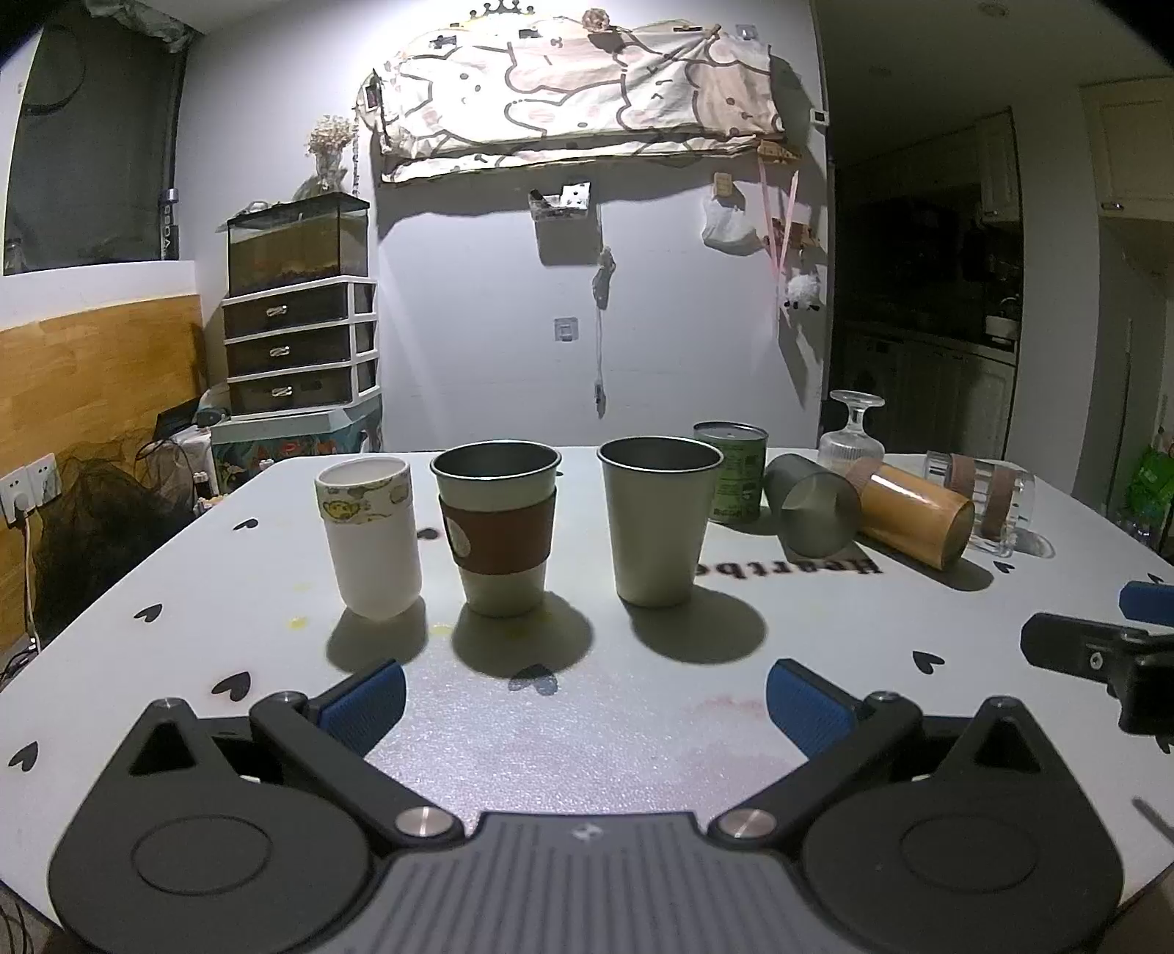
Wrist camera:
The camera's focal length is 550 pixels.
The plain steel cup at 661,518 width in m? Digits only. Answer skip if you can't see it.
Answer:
0.064
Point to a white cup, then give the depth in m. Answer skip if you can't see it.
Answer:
373,536, 0.315 meters
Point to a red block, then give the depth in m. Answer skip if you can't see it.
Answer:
skip
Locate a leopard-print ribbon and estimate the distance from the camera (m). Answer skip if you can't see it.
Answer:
skip
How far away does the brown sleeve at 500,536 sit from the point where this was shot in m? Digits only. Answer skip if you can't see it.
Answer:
0.323
